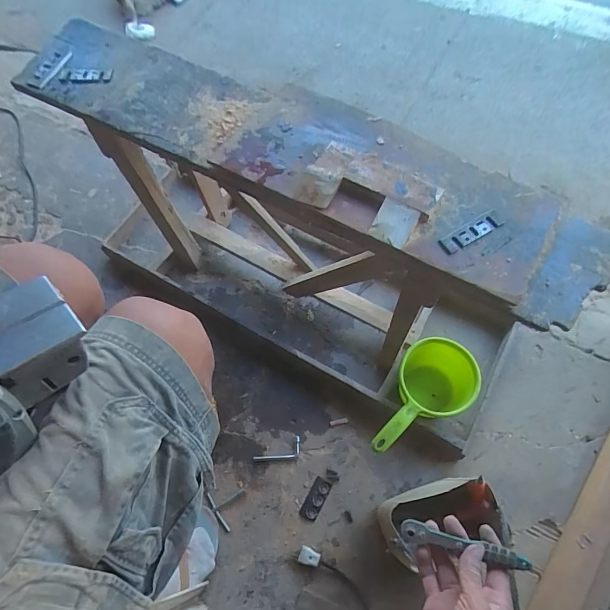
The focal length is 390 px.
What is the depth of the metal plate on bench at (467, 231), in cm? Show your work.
Opposite edges: (442, 249), (497, 218)
Actual span parallel to the image plane ~ 7.6 cm
Span in pixels = sqrt((497 - 442)**2 + (249 - 218)**2) = 63 px
Depth = focal length * actual span / span in pixels = 390 * 7.6 / 63 = 47.0 cm
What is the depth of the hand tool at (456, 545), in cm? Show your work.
Opposite edges: (399, 529), (533, 569)
Actual span parallel to the image plane ~ 16.2 cm
Span in pixels = sqrt((533 - 399)**2 + (569 - 529)**2) = 140 px
Depth = focal length * actual span / span in pixels = 390 * 16.2 / 140 = 45.1 cm
